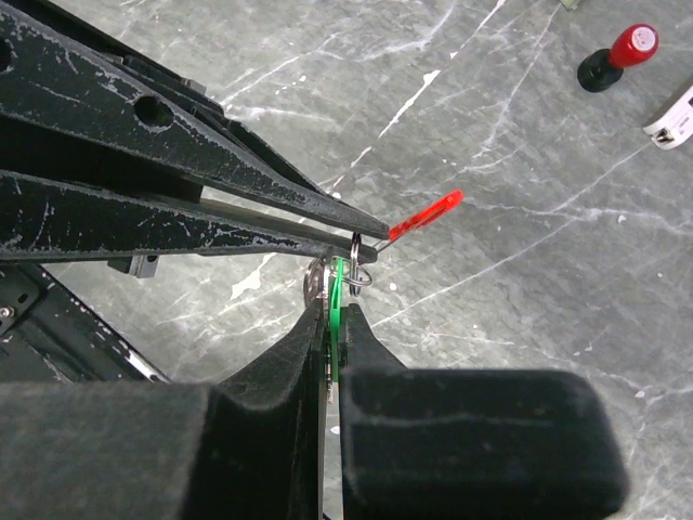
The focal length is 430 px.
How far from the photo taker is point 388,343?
0.446 meters

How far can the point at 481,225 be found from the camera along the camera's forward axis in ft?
1.497

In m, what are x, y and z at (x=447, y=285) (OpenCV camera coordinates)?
(0.099, 0.030, 0.452)

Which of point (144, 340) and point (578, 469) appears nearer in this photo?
point (578, 469)

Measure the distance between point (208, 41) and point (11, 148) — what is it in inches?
15.87

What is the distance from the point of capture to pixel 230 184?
120mm

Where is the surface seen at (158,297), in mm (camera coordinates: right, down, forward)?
(-200, 41, 432)

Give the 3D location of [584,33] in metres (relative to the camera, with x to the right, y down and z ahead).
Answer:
(0.256, -0.249, 0.469)

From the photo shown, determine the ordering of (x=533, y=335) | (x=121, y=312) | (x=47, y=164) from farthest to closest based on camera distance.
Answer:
(x=533, y=335), (x=121, y=312), (x=47, y=164)

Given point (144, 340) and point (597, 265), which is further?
point (597, 265)

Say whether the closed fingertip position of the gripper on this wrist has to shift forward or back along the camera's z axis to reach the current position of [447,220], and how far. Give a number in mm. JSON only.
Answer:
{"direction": "forward", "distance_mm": 304}

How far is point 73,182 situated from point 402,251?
1.192 feet

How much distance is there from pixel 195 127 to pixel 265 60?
37.9cm

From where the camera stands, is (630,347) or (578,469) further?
(630,347)

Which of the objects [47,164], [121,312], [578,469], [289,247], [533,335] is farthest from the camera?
[533,335]

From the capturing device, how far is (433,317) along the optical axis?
0.450m

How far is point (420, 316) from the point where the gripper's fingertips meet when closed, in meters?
0.312

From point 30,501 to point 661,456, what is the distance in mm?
599

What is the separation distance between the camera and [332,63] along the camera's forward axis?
0.450 m

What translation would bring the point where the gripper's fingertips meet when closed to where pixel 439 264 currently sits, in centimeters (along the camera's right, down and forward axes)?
(9.3, -0.8, 30.3)

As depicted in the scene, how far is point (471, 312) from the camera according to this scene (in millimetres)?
453

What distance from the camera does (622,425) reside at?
1.513ft

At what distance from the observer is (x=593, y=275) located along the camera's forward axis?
1.520 feet

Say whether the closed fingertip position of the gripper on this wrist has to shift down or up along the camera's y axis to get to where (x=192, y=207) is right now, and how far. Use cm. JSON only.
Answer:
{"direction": "up", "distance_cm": 3.1}

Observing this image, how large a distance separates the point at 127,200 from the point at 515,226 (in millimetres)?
423

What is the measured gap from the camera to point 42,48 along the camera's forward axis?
86 mm

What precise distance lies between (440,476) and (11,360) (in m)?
0.525
